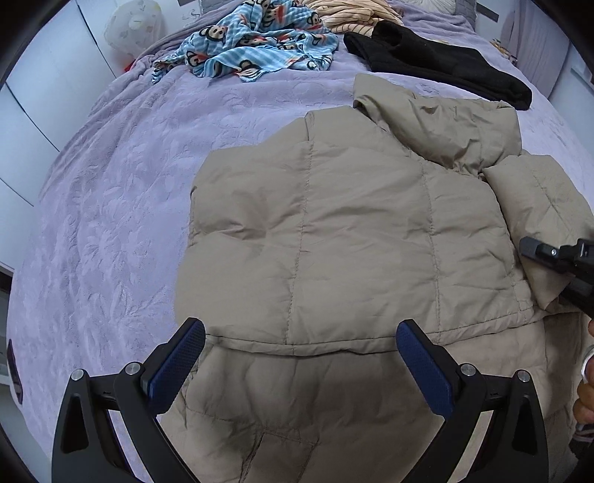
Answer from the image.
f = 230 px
the spot at pixel 298,284 depth (cm) ... 15.0
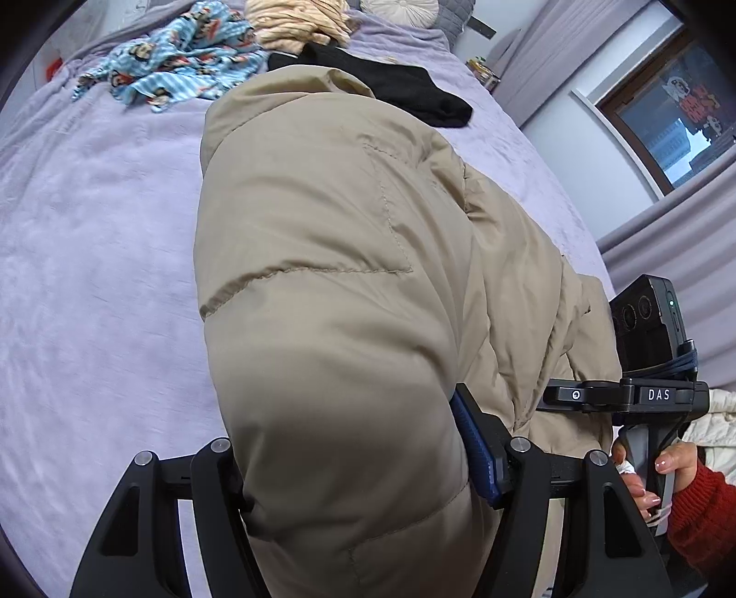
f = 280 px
the spot at pixel 186,163 depth (cm) ... 26.3
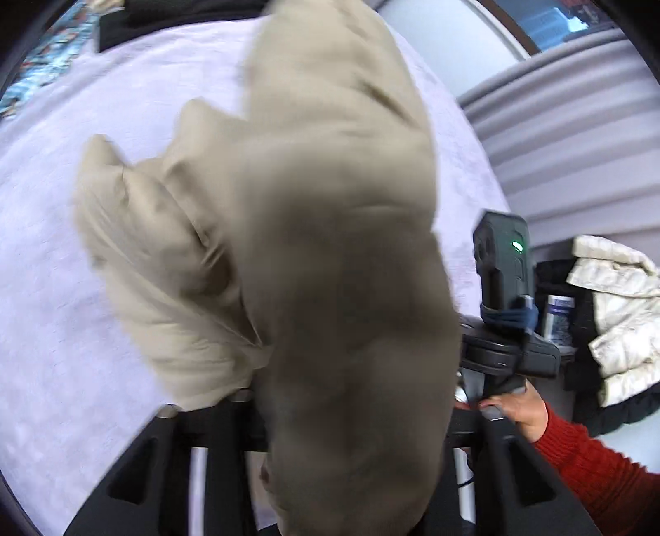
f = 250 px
the spot at pixel 232,417 depth (cm) ... 6.9
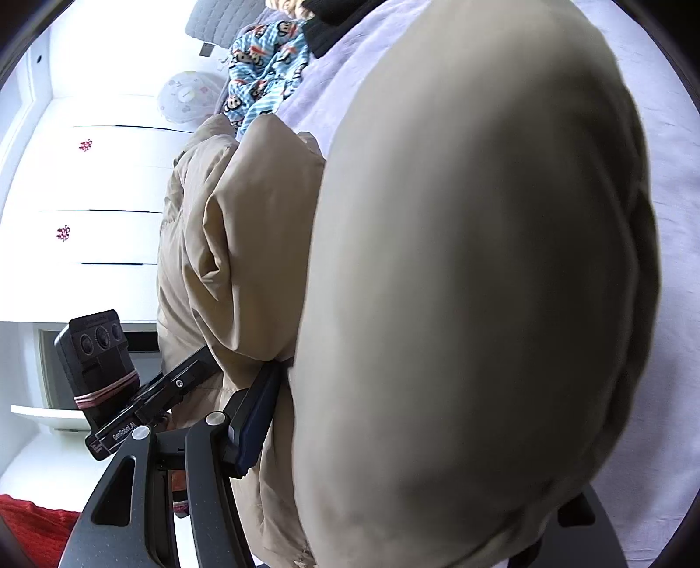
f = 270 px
the spot at pixel 318,92 depth (cm) ... 37.0
